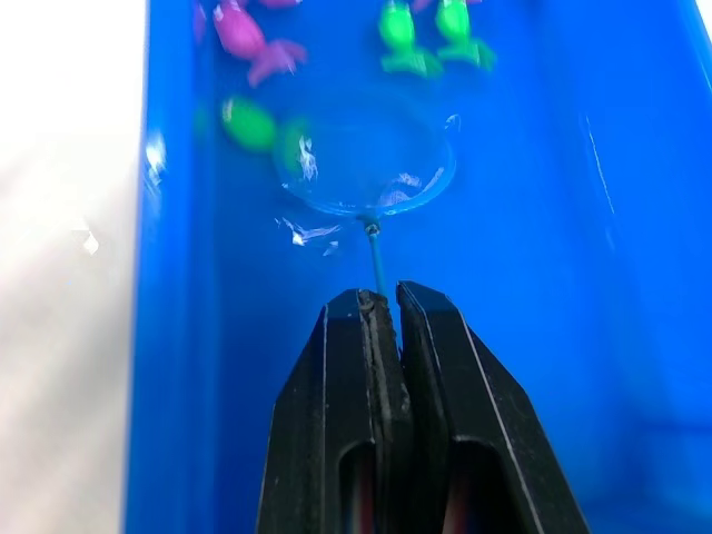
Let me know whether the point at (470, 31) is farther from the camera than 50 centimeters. no
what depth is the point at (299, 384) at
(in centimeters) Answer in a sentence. The point at (299, 384) has a depth from the camera of 6.3 centimeters.
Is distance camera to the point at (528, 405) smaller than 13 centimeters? yes
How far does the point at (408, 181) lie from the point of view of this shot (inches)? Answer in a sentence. From the lens, the point at (408, 181) is about 6.3 inches away.
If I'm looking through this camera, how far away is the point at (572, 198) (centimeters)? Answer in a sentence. The distance between the lens and the point at (572, 198) is 17.8 centimeters.
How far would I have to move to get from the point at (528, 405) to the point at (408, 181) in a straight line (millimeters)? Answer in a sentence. Measured in 3D, the distance from the point at (528, 405) to the point at (408, 181) is 110 millimeters.
